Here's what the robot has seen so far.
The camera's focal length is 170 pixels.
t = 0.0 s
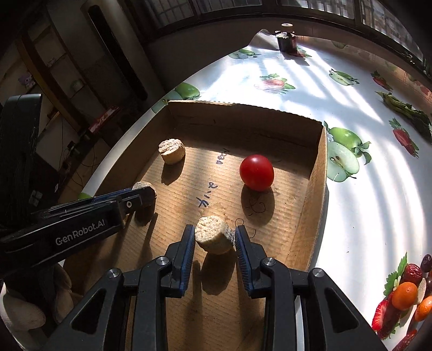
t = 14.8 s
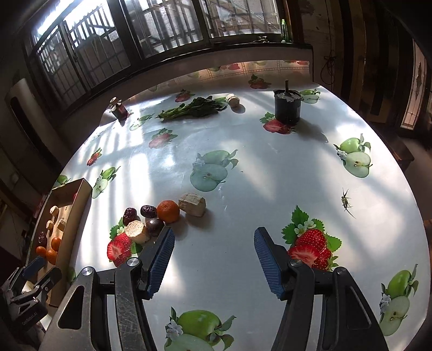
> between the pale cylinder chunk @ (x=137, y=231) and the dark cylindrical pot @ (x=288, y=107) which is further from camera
The dark cylindrical pot
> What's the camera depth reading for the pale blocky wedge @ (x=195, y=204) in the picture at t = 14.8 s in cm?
Approximately 20.8 cm
